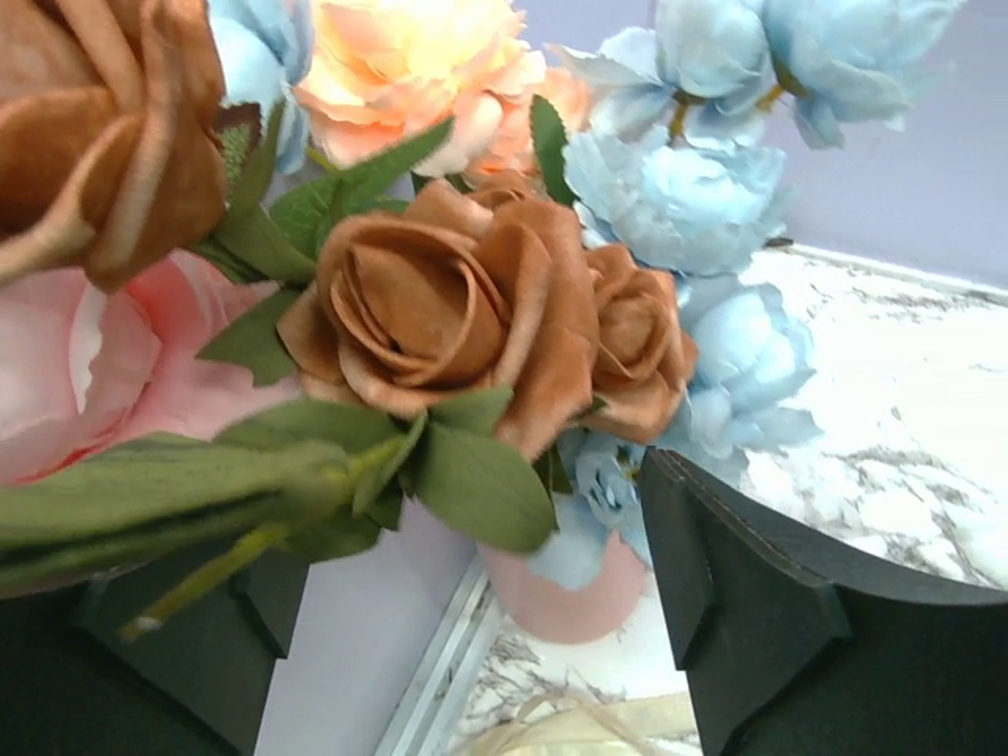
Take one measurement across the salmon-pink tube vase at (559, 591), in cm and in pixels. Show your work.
True span ≈ 11.2 cm
Edge pixels: (499, 597), (643, 585)
Apparent span = √((643 - 499)² + (597 - 585)²) = 144 px
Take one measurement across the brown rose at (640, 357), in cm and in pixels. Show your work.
True span ≈ 4.3 cm
Edge pixels: (638, 441), (643, 270)
Apparent span = √((643 - 638)² + (441 - 270)²) = 171 px
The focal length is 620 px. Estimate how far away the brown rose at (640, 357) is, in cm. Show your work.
Depth = focal length · true span / apparent span = 620 · 4.3 / 171 = 15.6 cm
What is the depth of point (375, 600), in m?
0.410
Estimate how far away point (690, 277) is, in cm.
17.9
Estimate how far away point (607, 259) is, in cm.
15.9
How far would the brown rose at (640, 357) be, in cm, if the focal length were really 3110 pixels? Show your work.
Depth = focal length · true span / apparent span = 3110 · 4.3 / 171 = 78.2 cm
